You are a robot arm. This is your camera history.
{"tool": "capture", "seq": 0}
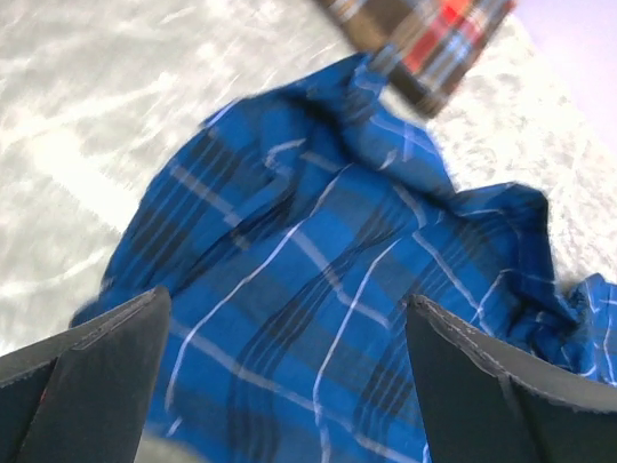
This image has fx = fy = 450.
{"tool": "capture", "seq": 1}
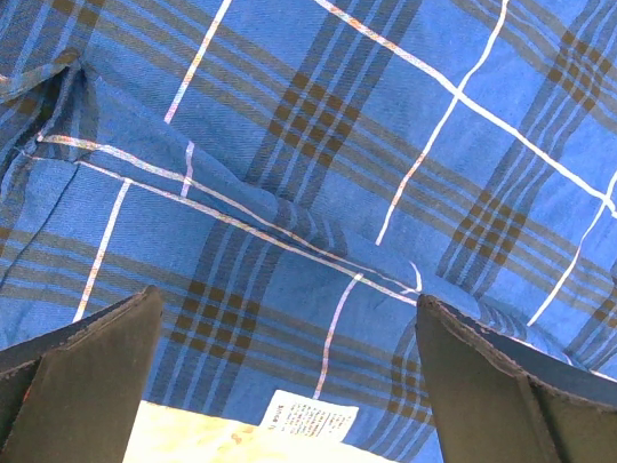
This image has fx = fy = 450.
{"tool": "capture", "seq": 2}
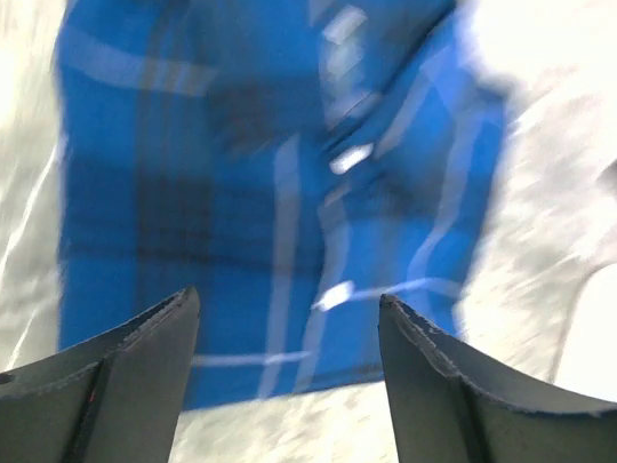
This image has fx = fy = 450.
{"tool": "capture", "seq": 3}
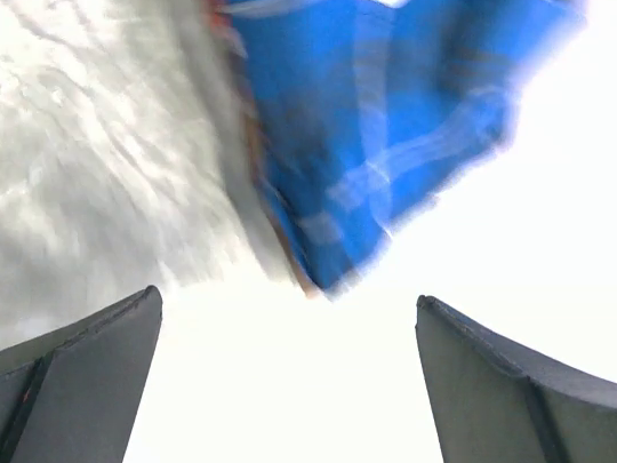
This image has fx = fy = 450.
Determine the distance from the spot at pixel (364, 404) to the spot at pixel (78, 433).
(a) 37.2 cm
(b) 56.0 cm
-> (a)
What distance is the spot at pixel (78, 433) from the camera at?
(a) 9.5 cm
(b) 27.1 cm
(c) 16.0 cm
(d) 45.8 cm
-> (a)
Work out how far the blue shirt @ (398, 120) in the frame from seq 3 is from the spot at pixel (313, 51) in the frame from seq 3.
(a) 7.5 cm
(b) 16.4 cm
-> (a)
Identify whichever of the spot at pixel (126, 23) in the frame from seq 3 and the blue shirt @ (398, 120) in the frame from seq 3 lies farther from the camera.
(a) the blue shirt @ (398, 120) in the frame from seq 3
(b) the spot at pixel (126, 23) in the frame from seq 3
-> (a)
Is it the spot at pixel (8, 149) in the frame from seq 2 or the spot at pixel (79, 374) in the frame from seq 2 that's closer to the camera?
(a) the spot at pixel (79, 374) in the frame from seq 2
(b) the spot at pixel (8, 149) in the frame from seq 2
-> (a)
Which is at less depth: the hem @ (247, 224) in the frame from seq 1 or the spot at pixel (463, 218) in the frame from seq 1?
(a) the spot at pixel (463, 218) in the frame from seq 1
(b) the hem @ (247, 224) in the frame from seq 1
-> (b)
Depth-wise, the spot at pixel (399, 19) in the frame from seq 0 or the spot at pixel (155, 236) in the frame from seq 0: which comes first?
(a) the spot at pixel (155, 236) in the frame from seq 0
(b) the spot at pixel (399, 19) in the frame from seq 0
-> (a)
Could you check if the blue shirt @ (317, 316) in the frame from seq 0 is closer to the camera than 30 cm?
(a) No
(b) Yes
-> (a)
